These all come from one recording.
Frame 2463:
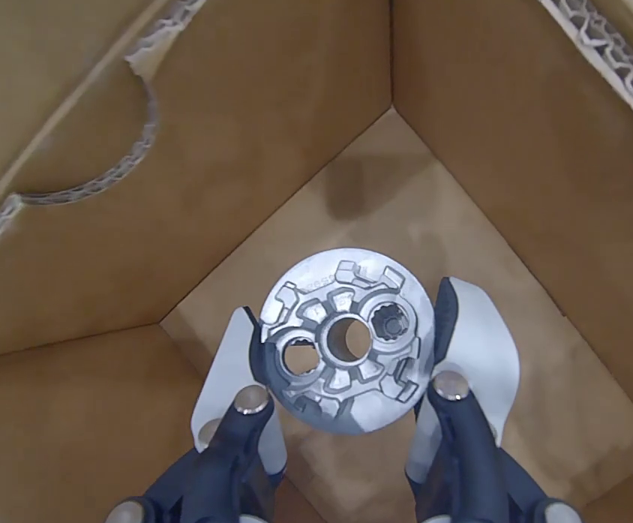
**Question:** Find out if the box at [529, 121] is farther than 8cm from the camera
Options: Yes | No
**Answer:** Yes

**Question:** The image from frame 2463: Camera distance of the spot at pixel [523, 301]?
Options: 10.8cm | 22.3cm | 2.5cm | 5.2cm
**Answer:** 22.3cm

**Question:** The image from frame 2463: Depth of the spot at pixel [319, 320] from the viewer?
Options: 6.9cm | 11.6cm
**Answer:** 11.6cm

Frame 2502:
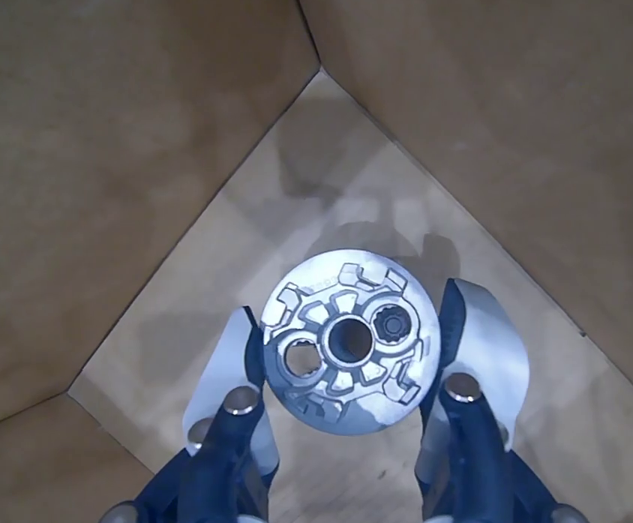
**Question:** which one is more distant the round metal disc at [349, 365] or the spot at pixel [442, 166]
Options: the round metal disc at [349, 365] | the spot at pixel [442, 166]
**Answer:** the spot at pixel [442, 166]

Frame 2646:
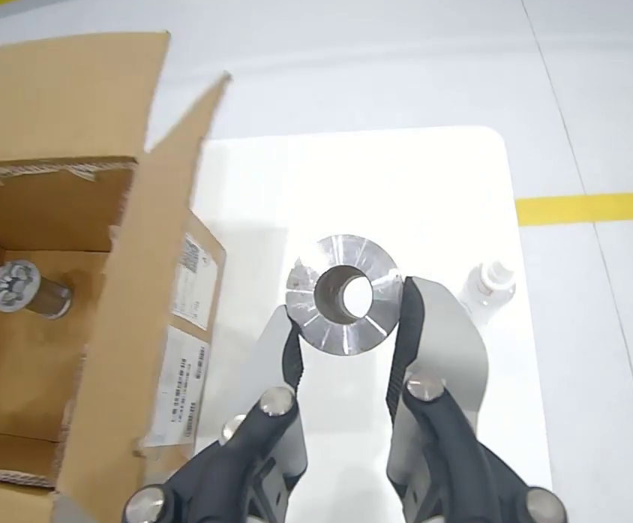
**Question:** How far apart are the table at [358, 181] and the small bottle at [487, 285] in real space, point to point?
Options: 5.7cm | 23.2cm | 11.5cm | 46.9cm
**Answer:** 23.2cm

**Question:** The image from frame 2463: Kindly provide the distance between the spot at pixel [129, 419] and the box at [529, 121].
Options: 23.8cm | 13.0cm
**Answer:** 23.8cm

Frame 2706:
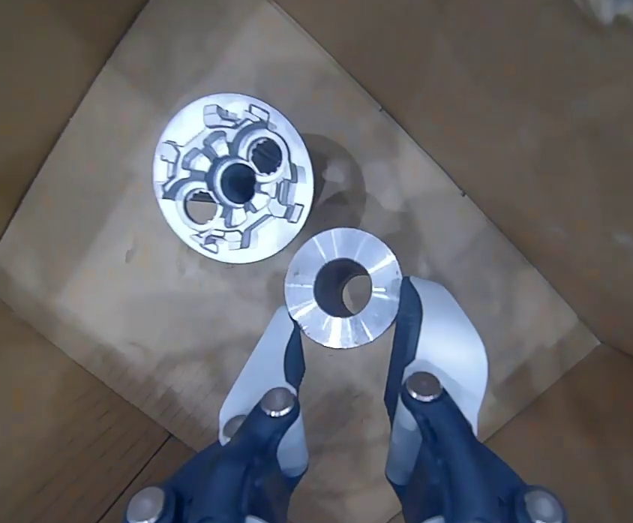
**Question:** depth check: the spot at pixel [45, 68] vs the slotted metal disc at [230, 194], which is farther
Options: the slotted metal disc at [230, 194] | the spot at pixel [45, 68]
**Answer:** the spot at pixel [45, 68]

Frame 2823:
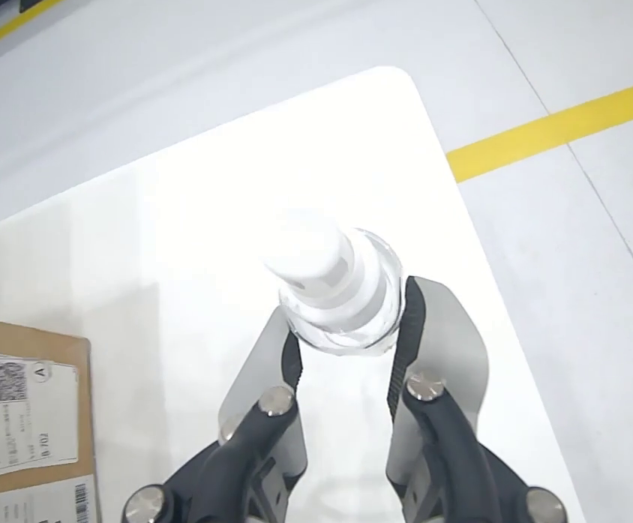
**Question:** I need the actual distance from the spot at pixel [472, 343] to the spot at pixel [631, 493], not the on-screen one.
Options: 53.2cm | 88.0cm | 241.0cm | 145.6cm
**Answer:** 88.0cm

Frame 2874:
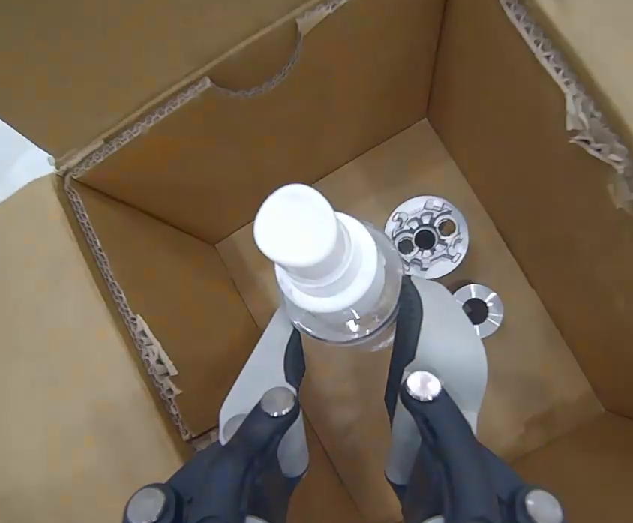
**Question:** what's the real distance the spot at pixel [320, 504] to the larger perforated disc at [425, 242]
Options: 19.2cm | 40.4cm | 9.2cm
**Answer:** 19.2cm

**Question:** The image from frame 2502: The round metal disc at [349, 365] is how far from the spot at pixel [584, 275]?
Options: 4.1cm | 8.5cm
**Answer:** 8.5cm

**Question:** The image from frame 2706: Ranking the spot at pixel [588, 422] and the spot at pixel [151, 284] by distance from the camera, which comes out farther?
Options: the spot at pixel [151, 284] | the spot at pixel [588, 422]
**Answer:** the spot at pixel [151, 284]

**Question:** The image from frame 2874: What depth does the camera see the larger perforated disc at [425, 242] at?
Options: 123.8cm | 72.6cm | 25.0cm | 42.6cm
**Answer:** 25.0cm

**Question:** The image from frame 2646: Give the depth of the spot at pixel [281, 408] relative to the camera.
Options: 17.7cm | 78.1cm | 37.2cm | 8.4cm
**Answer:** 8.4cm

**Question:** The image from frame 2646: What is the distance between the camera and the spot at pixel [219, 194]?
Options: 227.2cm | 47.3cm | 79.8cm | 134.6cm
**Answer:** 47.3cm

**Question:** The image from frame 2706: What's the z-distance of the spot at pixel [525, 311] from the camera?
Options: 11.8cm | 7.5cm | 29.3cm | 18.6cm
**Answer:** 18.6cm

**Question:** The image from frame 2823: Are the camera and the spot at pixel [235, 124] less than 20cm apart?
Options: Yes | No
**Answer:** No

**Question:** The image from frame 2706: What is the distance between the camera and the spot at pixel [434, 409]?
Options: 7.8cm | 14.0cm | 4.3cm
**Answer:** 7.8cm

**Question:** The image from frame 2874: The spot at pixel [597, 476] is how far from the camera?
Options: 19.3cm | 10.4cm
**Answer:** 19.3cm

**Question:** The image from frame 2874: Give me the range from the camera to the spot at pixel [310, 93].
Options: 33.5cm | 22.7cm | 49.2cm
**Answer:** 22.7cm

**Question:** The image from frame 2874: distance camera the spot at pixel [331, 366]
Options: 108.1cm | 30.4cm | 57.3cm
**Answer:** 30.4cm

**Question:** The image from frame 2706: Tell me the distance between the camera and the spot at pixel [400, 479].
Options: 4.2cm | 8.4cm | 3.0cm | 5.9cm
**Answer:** 8.4cm

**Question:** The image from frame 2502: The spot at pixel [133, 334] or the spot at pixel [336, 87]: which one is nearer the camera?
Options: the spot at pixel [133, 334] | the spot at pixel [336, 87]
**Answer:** the spot at pixel [336, 87]

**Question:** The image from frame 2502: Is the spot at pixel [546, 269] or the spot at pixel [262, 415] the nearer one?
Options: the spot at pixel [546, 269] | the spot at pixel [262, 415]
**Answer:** the spot at pixel [262, 415]

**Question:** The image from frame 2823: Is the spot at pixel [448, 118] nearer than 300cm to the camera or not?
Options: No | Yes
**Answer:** Yes

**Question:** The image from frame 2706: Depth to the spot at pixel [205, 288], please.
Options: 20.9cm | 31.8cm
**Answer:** 20.9cm

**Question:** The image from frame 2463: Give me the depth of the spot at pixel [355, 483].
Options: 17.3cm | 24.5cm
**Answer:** 24.5cm

